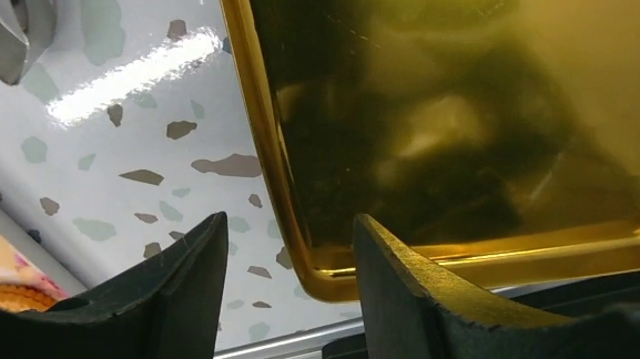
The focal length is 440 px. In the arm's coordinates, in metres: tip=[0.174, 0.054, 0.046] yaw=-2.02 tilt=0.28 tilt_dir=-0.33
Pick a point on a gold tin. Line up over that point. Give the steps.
Gold tin: pixel (436, 51)
Spot straight below the gripper: (293, 167)
Gap right in the image ≈ 0.049 m
Gap up in the image ≈ 0.049 m
Image right, in the arm's axes = (cos(yaw), sin(yaw)) = (cos(-2.02), sin(-2.02)) = (-0.434, -0.901)
Image up, in the arm's axes = (-sin(yaw), cos(yaw)) = (0.901, -0.434)
Move = gap right × image right + gap up × image up = 0.049 × (-0.434, -0.901) + 0.049 × (0.901, -0.434) = (0.023, -0.065) m
Goal = tip + move = (0.174, 0.054) + (0.023, -0.065) = (0.197, -0.011) m
Length of the move = √(0.023² + (-0.065)²) = 0.069 m
Already lined up (within 0.02 m)? 0.069 ≥ 0.02, so no
